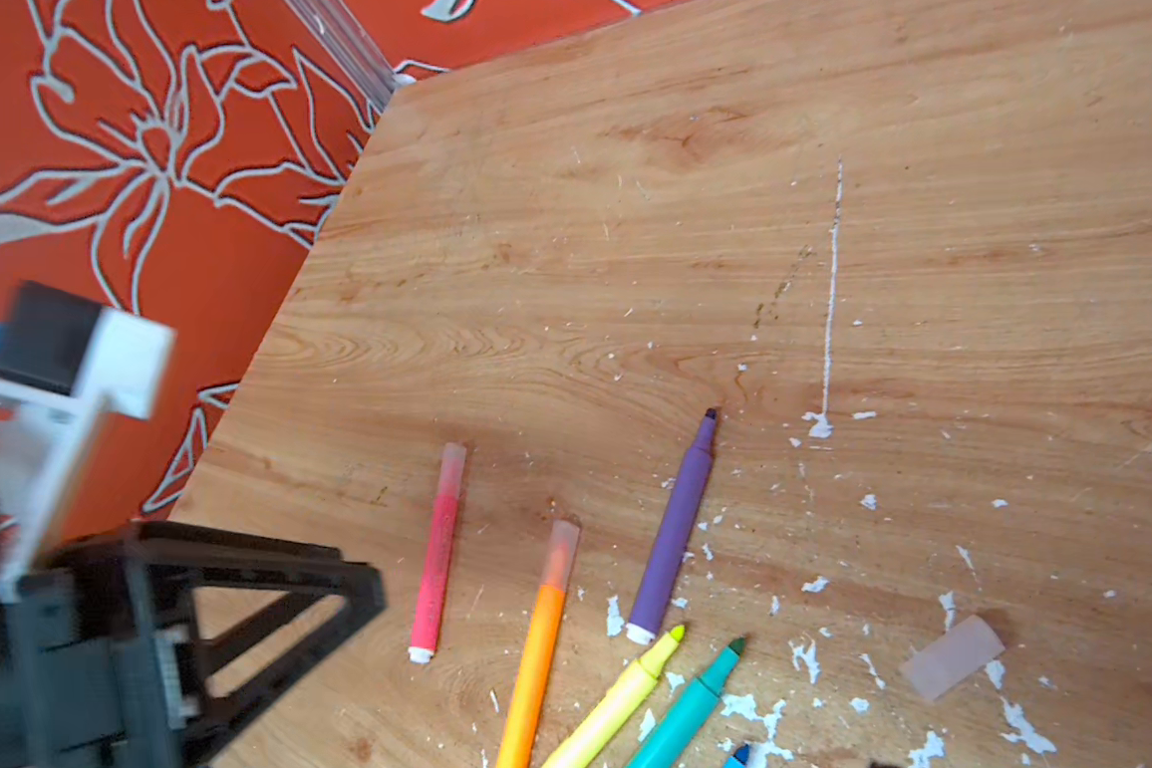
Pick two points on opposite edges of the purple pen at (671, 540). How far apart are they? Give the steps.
Real size ≈ 12.4 cm
Edge pixels: (636, 643), (717, 410)
Size in pixels = √((717 - 636)² + (643 - 410)²) = 247 px
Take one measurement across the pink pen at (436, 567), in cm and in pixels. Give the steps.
Real size ≈ 13.6 cm
Edge pixels: (420, 664), (457, 443)
Size in pixels = √((457 - 420)² + (664 - 443)²) = 224 px
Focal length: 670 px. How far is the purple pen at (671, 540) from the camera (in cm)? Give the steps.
Depth = focal length · real size / size in pixels = 670 · 12.4 / 247 = 33.6 cm
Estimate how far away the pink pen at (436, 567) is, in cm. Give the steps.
Depth = focal length · real size / size in pixels = 670 · 13.6 / 224 = 40.7 cm
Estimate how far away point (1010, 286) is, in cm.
32.5
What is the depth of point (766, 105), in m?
0.468
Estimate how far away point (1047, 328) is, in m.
0.308
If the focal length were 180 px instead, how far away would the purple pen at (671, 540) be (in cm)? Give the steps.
Depth = focal length · real size / size in pixels = 180 · 12.4 / 247 = 9.0 cm
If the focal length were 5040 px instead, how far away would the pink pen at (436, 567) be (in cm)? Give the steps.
Depth = focal length · real size / size in pixels = 5040 · 13.6 / 224 = 306.0 cm
